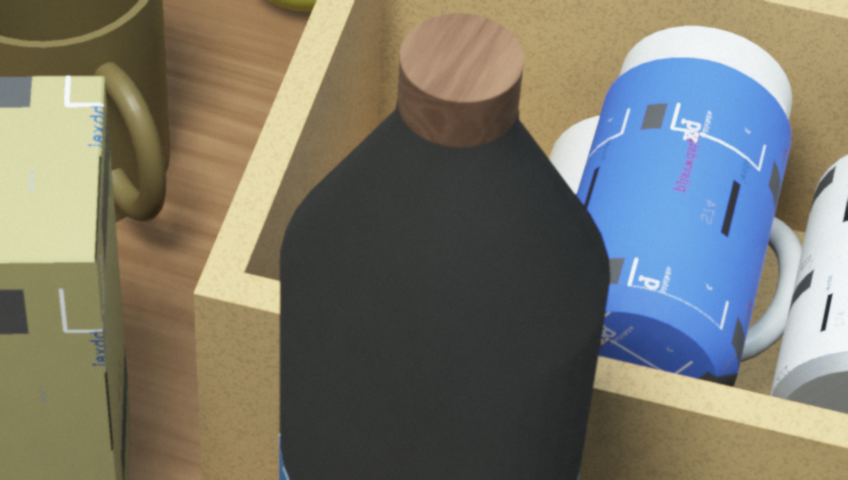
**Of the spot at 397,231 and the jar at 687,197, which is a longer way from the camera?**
The jar at 687,197.

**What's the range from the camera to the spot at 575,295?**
639 mm.

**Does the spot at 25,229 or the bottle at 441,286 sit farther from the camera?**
The spot at 25,229.

